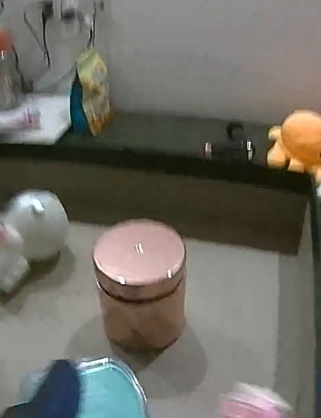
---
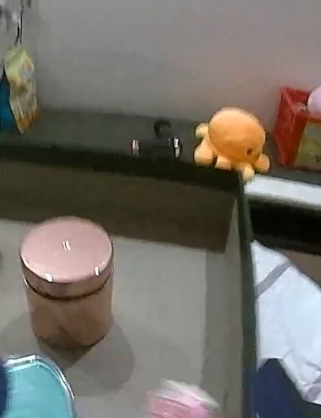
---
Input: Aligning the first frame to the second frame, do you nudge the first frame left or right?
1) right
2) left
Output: 2)
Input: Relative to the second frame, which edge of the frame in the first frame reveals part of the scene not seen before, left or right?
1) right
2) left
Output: 2)
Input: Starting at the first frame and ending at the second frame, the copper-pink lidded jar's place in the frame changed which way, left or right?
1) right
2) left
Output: 2)
